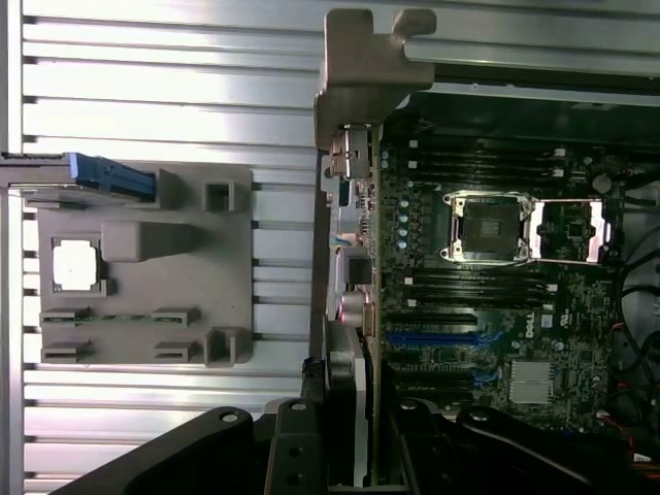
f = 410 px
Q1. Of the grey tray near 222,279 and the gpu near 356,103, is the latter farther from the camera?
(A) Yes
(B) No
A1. (B) No

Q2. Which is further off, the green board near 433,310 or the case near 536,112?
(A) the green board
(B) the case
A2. (A) the green board

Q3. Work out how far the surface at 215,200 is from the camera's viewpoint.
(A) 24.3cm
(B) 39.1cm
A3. (B) 39.1cm

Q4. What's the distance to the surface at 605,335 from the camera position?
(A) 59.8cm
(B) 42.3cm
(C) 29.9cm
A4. (B) 42.3cm

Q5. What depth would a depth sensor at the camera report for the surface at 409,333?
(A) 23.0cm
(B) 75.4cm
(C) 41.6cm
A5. (C) 41.6cm

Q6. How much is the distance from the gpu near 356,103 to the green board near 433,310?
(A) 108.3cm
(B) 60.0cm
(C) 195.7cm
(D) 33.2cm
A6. (D) 33.2cm

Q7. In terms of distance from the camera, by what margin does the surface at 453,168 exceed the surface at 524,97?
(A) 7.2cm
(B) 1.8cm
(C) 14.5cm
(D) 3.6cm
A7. (C) 14.5cm

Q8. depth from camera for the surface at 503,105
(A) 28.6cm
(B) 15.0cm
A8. (A) 28.6cm

